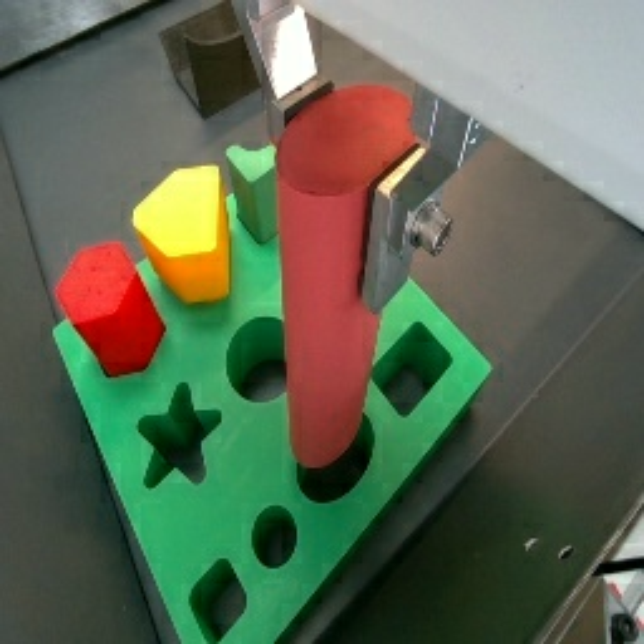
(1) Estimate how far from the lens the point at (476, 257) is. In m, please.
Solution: 0.376
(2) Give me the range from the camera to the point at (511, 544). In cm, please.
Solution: 17.8
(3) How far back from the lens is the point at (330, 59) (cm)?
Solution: 51.7
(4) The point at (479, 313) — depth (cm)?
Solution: 35.0
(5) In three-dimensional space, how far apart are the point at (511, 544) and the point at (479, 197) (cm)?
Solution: 30.1
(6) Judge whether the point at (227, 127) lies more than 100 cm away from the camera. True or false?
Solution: false
